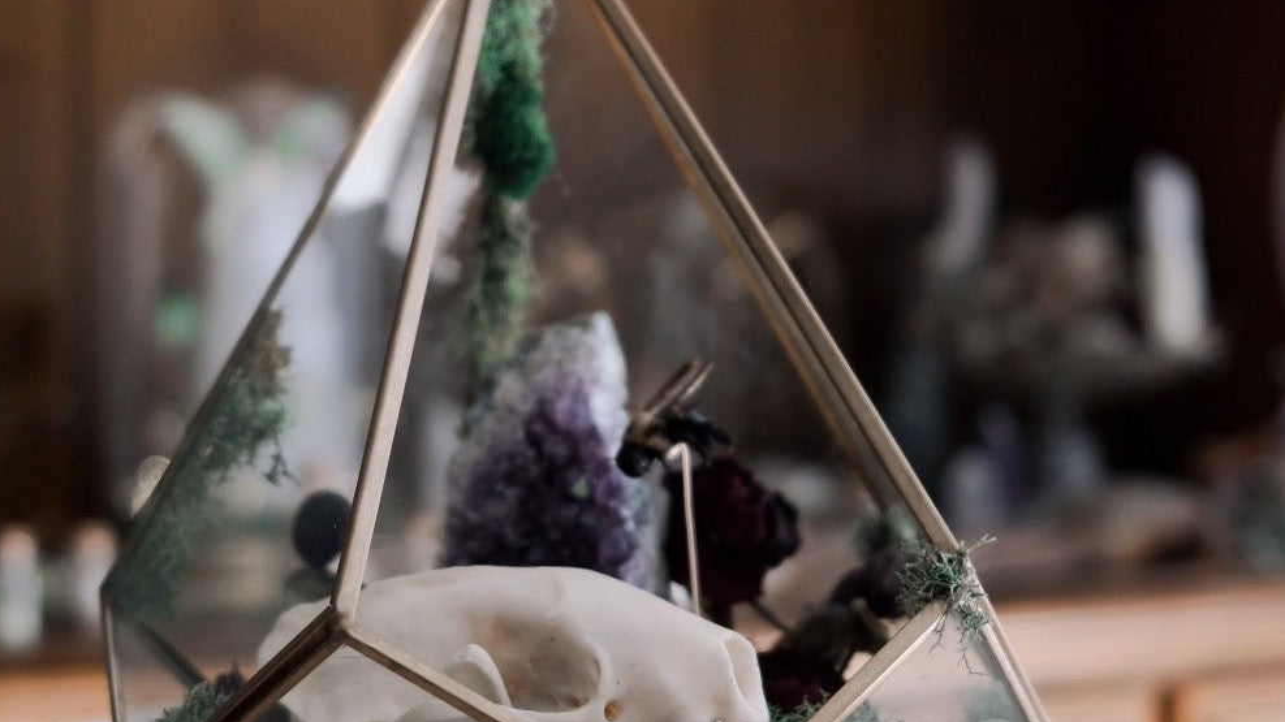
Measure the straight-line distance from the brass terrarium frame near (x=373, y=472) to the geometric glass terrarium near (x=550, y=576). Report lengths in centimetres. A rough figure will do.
4
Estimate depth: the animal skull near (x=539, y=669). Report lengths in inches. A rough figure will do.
20
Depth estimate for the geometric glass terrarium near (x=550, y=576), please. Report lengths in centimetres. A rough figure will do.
51
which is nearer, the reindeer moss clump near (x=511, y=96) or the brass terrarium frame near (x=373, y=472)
brass terrarium frame
